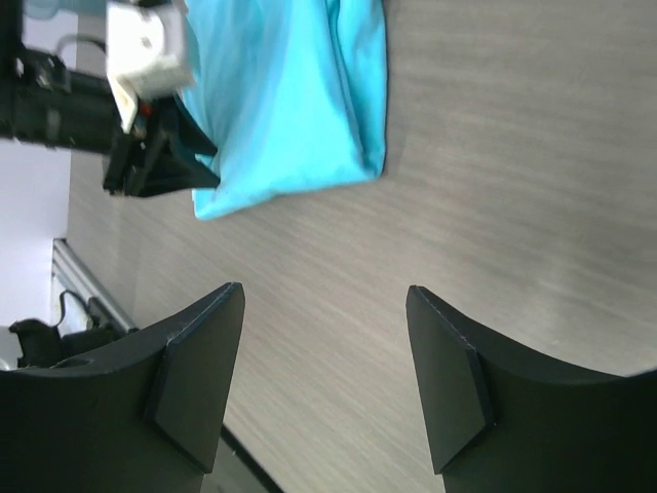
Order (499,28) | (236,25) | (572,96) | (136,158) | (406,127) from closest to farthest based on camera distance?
(572,96)
(499,28)
(406,127)
(136,158)
(236,25)

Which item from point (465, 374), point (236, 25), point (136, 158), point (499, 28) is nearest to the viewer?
point (465, 374)

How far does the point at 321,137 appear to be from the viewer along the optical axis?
11.11 inches

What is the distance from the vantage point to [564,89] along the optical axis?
8.07 inches

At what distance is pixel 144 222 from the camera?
1.704 ft

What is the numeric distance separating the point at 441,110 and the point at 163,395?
0.228m

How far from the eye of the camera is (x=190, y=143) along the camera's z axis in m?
0.367

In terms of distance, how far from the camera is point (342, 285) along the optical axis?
12.25 inches

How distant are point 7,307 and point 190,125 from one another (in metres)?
0.686

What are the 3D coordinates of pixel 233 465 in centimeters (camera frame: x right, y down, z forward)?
(-10.3, 23.5, 42.7)

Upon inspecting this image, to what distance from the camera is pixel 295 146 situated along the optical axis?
0.984ft

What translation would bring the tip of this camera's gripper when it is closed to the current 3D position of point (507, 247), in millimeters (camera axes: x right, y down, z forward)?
(105, -17, 80)

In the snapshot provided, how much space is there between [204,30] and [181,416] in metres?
0.395

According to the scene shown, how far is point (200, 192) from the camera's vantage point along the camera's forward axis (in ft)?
1.294

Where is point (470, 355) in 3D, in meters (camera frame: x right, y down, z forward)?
(0.029, 0.023, 0.084)

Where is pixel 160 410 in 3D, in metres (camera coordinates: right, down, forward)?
(-0.033, 0.032, 0.078)

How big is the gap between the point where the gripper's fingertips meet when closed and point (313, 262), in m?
0.180

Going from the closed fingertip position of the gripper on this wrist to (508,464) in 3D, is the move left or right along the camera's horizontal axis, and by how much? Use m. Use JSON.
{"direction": "right", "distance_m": 0.034}

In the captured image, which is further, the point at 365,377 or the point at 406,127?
the point at 365,377

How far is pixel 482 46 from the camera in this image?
229 millimetres

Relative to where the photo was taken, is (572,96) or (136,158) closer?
(572,96)

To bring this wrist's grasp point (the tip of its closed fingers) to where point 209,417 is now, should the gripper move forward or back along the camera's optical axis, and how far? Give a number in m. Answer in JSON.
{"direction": "back", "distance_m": 0.039}

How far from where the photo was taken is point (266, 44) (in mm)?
328

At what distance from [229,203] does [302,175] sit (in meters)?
0.101

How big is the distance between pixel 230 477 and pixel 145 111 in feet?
1.244

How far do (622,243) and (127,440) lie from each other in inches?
8.68

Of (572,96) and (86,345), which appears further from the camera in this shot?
(86,345)
